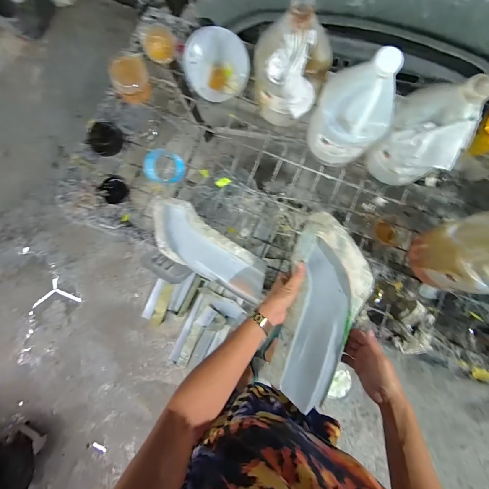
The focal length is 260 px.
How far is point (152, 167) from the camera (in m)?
0.622
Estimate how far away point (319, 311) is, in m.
0.478
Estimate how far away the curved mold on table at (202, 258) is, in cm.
67.4
